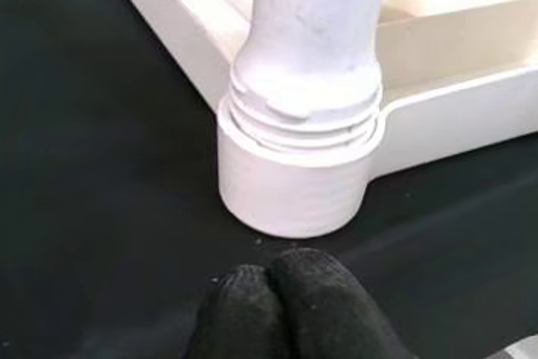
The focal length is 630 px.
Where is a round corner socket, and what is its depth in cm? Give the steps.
Pixel: (284, 193)
Edges: (220, 162), (368, 183)
Size in the image = √((368 - 220)² + (183 - 162)²) = 149 px
Physical size ≈ 5.2 cm
Distance from the camera = focal length × physical size / size in the image = 630 × 5.2 / 149 = 22.0 cm
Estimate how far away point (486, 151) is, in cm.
26.8
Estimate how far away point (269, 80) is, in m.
0.20
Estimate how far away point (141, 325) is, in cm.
20.2
